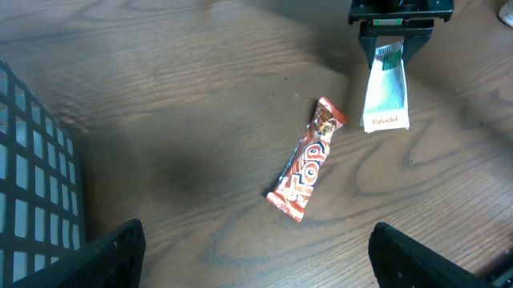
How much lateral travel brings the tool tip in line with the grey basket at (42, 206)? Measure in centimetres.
Left 17 centimetres.
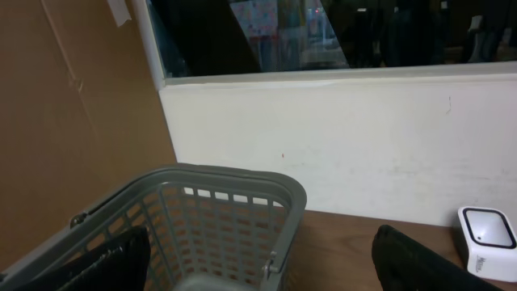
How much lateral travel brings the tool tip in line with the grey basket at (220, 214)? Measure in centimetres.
Left 7 centimetres.
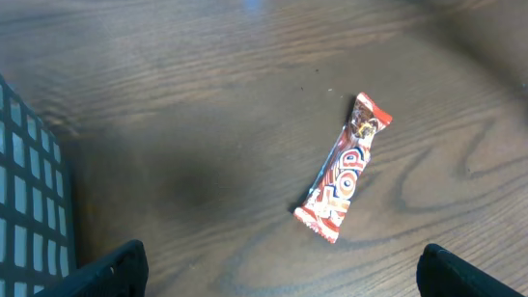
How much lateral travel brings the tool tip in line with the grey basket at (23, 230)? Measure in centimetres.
Left 17 centimetres.
